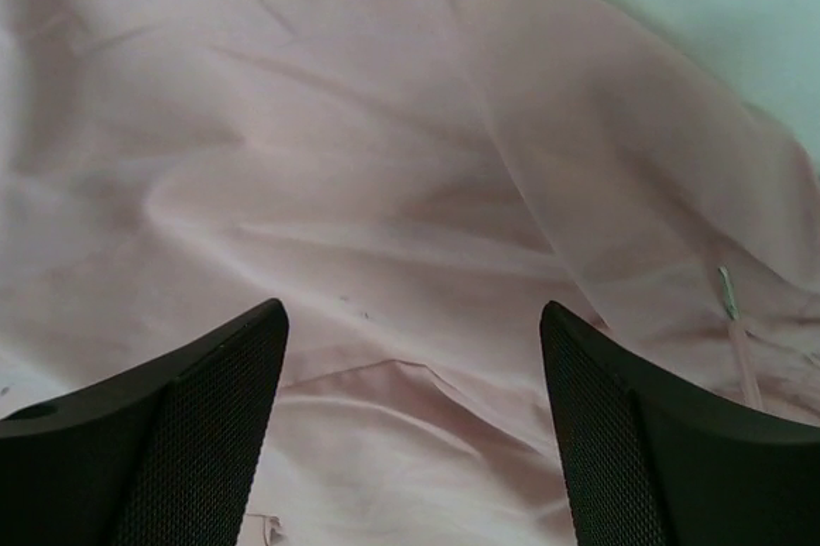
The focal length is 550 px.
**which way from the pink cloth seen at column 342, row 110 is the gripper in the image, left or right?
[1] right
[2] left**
[1]

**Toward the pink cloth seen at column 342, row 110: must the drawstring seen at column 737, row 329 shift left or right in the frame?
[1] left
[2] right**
[1]

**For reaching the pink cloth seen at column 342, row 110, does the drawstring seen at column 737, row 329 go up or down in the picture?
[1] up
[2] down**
[1]

